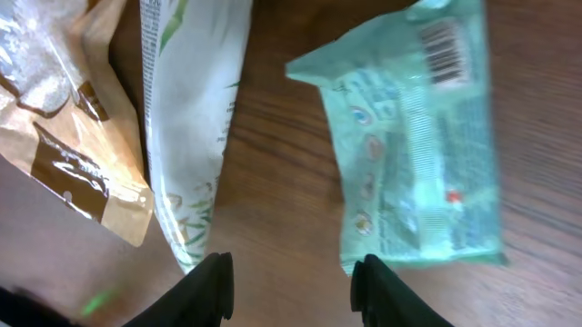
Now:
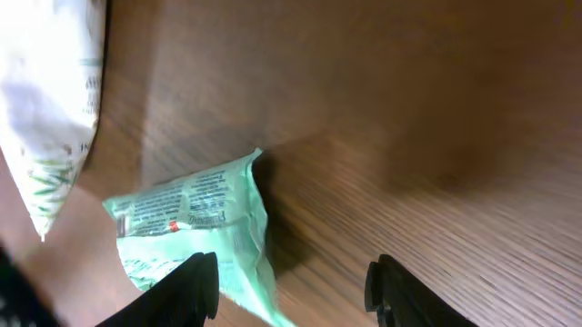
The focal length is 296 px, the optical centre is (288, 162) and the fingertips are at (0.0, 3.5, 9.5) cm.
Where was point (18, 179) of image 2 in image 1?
[172, 231]
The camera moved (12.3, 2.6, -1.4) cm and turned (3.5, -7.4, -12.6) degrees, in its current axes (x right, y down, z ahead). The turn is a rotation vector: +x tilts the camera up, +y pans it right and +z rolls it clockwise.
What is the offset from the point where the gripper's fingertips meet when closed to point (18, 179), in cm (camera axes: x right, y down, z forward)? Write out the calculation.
Same point in image 1: (172, 231)
Lens distortion: small
Without the rotation = (172, 231) rotated by (-3.5, 7.4, 12.6) degrees = (199, 225)
Parallax in x = 199 − 18 = 181 px
Pixels from centre = 199 − 288 = -89 px
Depth = (focal length × move right − pixels from centre × move ahead) ÷ parallax = (296 × 12.3 − (-89) × (-1.4)) ÷ 181 = (3640.8 − 124.6) ÷ 181 = 3516.2 ÷ 181 = 19.4 cm
Right of the camera ≈ -17.9 cm
Down from the camera ≈ 1.1 cm
Offset = (right, down, depth) − fingertips = (-17.9, 1.1, 19.4) − (0.0, 3.5, 9.5) = (-17.9, -2.4, 9.9) cm
If I closed now, would that point be between the fingertips? no
